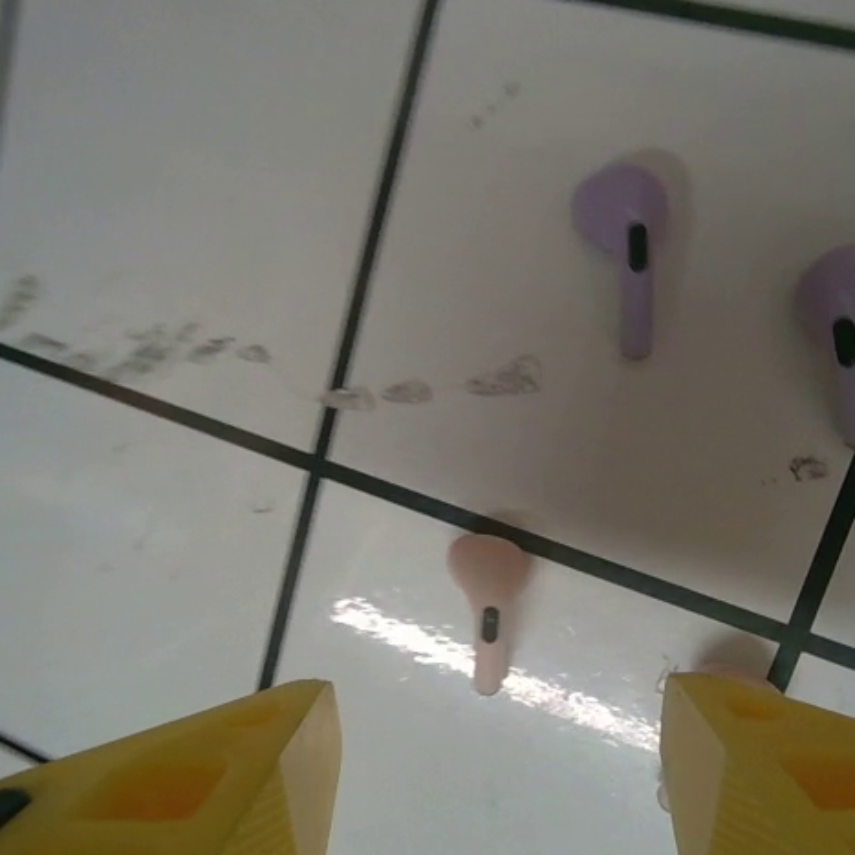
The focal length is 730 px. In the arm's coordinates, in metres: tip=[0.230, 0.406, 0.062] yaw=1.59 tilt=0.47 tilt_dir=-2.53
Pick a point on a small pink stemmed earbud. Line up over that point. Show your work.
Small pink stemmed earbud: at (487, 614)
Where the gripper would land: (567, 601)
Error right in the picture ≈ -0.012 m
Error up in the picture ≈ 0.001 m
Picture right, in the arm's axes = (cos(yaw), sin(yaw)) = (cos(1.59), sin(1.59)) = (-0.019, 1.000)
Picture up, in the arm's axes = (-sin(yaw), cos(yaw)) = (-1.000, -0.019)
Move = error right · picture right + error up · picture up = -0.012 · (-0.019, 1.000) + 0.001 · (-1.000, -0.019) = (-0.001, -0.012) m
Target = tip + move = (0.230, 0.406) + (-0.001, -0.012) = (0.229, 0.394) m
Length of the move = √((-0.001)² + (-0.012)²) = 0.012 m
Lined up before the move (within 0.02 m)? 0.012 < 0.02, so yes
